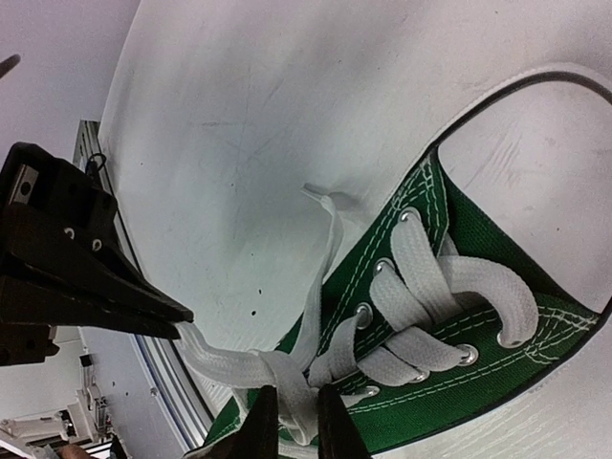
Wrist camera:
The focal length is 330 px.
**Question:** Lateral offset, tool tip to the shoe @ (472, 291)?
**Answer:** 1.7 inches right

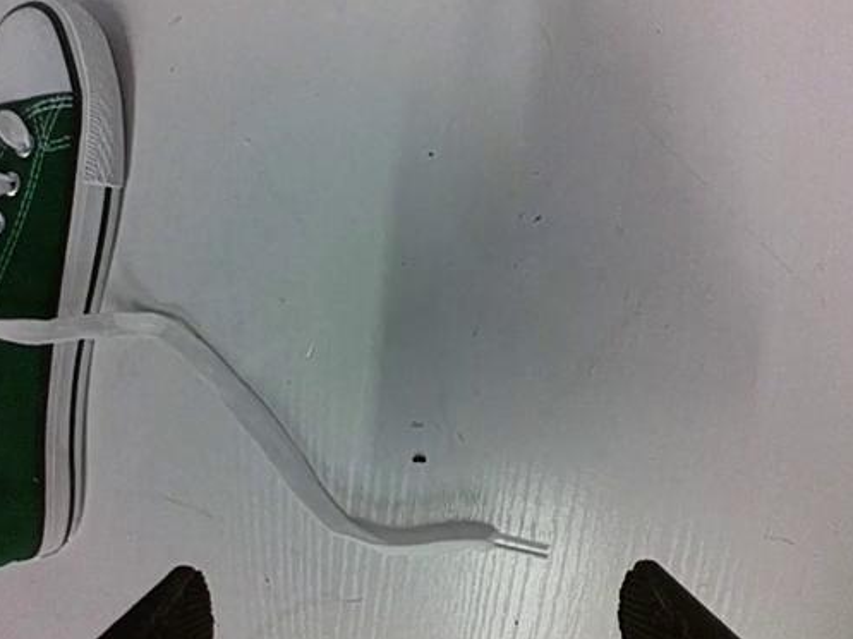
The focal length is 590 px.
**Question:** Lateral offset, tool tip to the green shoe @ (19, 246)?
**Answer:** 6.4 inches left

